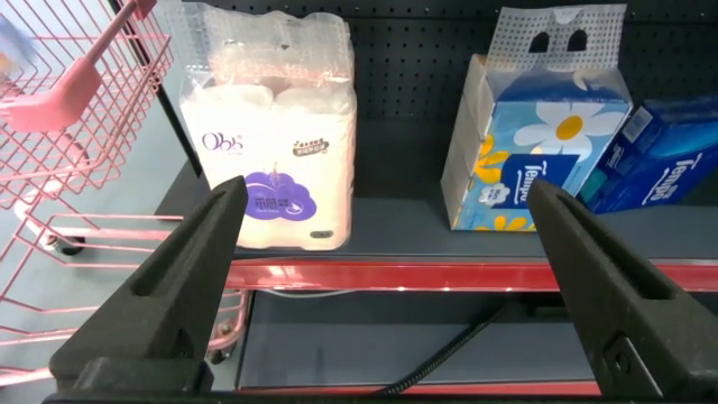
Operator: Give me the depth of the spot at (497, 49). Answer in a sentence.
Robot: The depth of the spot at (497, 49) is 348 millimetres.
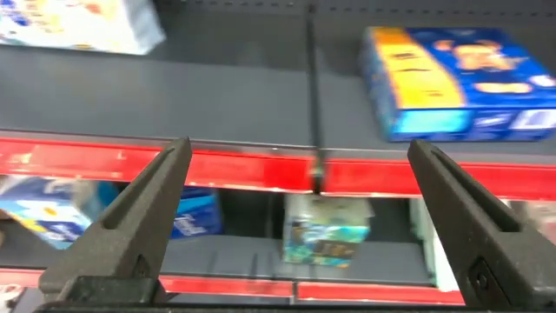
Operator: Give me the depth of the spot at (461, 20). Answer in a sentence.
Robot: The depth of the spot at (461, 20) is 454 millimetres.
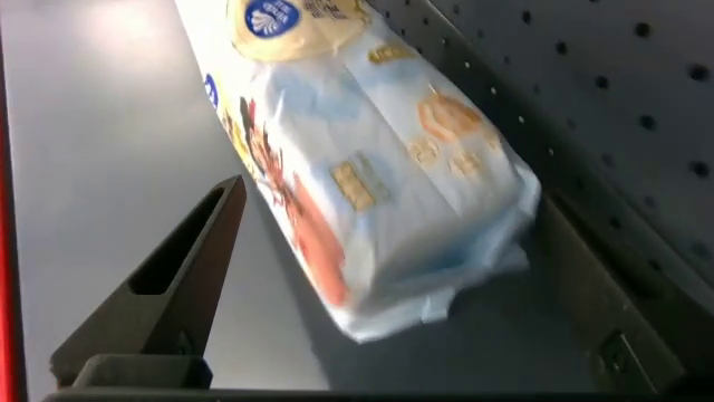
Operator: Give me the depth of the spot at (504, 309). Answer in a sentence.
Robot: The depth of the spot at (504, 309) is 191 millimetres.
